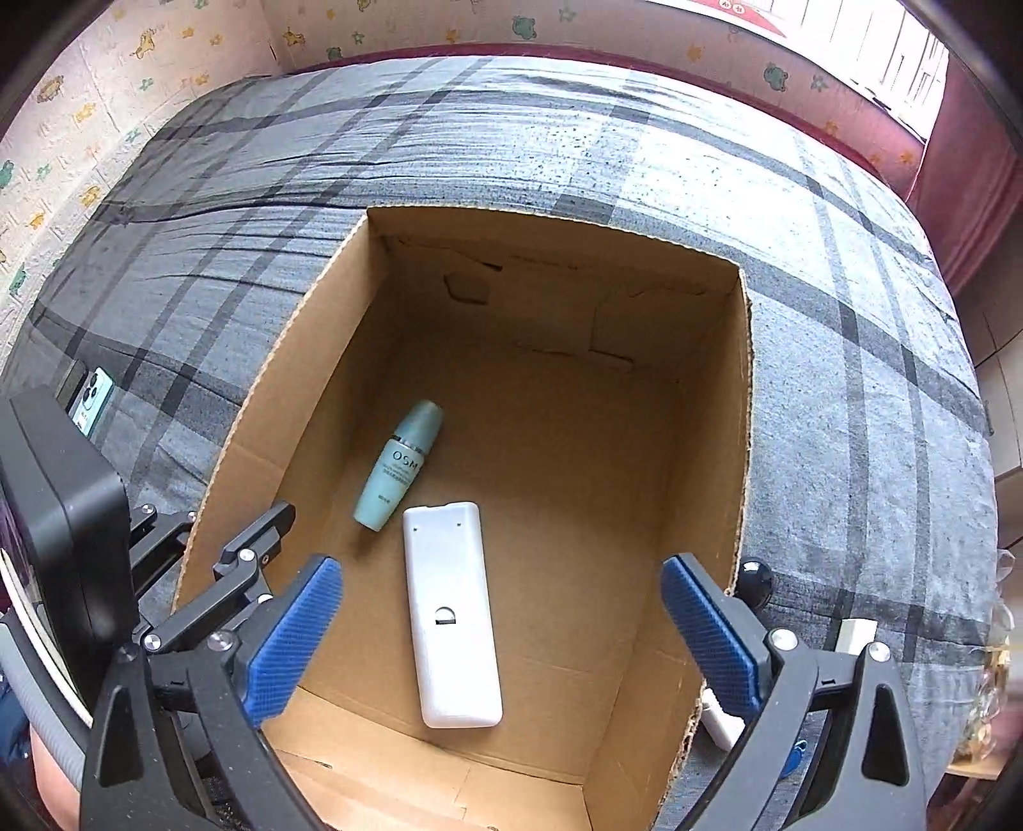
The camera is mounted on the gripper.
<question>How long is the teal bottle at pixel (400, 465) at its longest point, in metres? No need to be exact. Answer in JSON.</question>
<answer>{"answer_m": 0.09}</answer>
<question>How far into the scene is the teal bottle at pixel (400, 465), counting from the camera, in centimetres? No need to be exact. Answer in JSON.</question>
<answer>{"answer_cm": 23}</answer>
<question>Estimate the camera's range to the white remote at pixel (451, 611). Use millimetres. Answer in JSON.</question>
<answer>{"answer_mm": 204}</answer>
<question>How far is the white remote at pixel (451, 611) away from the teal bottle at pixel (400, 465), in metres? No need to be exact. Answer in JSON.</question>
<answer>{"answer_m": 0.09}</answer>
